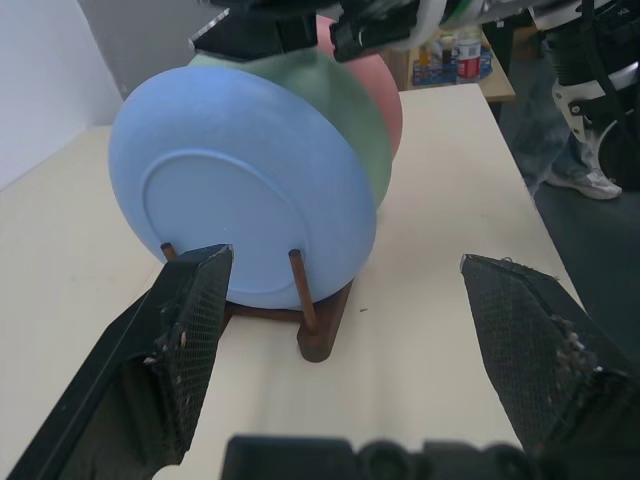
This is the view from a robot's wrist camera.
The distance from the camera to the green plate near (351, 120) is 9.1 inches.
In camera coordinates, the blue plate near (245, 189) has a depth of 8.1 inches.
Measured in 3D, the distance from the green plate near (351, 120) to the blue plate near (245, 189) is 3.0 inches.
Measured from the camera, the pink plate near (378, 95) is 10.7 inches away.
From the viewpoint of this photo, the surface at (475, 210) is 15.5 inches away.
